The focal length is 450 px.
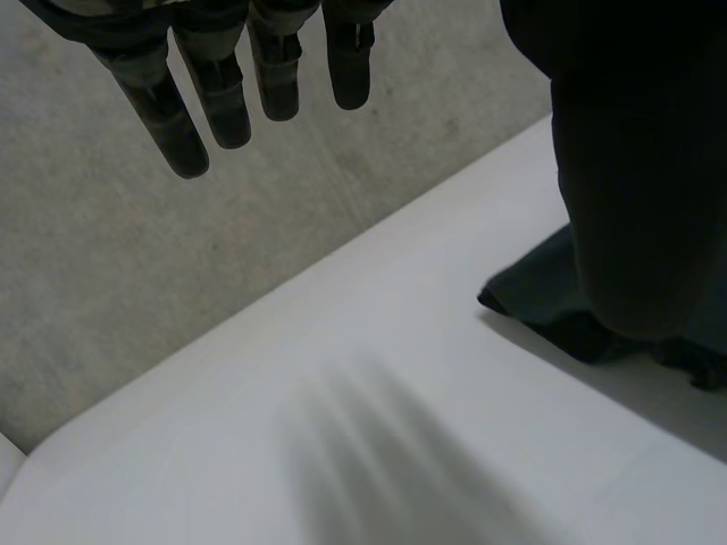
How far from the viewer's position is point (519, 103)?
0.770 m

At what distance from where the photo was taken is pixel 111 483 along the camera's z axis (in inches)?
16.47

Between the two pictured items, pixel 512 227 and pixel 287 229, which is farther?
pixel 287 229

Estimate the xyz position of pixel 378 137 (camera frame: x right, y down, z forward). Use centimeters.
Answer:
(2.2, -21.5, 69.2)

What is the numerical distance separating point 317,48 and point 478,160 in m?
0.315

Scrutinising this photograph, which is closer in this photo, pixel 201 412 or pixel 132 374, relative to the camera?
pixel 201 412

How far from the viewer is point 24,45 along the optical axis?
1.684 feet

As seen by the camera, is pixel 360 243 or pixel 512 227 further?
pixel 360 243

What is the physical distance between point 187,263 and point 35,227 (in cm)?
18.4

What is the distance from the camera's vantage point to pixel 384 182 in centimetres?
71.1

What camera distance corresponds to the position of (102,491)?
0.414m

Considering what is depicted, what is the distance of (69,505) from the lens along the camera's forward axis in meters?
0.419

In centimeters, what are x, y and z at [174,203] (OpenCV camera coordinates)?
(-25.9, -9.9, 60.5)

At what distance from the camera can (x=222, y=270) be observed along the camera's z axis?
64.6cm

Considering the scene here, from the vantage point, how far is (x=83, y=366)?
605 millimetres

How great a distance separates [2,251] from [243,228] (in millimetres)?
291

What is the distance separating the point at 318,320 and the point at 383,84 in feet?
1.276

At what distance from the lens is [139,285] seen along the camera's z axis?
610mm

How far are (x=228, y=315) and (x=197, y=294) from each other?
5.4 cm

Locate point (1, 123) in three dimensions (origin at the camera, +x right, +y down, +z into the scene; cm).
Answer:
(-42.6, -18.0, 52.0)

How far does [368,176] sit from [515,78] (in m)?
0.315
